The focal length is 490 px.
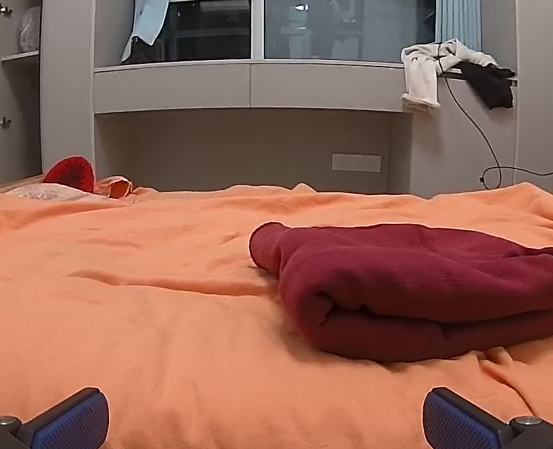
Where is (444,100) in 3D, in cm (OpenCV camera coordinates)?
(68.3, -51.9, 188.7)

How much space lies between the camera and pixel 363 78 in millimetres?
1908

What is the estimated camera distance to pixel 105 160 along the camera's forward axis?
2150 millimetres

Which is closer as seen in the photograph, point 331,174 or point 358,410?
point 358,410

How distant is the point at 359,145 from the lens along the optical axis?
2.475 metres

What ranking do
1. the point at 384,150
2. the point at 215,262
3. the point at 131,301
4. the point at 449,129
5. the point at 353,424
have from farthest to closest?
the point at 384,150 → the point at 449,129 → the point at 215,262 → the point at 131,301 → the point at 353,424

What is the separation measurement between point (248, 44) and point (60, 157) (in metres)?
1.226

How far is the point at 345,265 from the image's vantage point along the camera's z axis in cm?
27.2

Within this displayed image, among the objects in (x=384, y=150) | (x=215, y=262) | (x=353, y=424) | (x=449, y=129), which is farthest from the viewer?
(x=384, y=150)

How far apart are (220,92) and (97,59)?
59.9 cm

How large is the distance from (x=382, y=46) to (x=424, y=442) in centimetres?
279.5

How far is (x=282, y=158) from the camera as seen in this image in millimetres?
2519

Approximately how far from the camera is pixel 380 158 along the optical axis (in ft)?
8.126

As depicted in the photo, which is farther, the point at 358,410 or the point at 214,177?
the point at 214,177

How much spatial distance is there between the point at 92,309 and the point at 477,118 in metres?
1.922

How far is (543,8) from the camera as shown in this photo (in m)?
1.787

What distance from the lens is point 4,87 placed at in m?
2.062

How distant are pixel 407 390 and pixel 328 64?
1.833m

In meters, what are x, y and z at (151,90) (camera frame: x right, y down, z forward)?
(-0.523, -0.576, 1.977)

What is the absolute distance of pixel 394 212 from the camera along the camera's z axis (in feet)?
2.477

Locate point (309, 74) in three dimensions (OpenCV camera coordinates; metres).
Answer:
(0.134, -0.610, 1.922)

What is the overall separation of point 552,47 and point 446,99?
0.593 metres
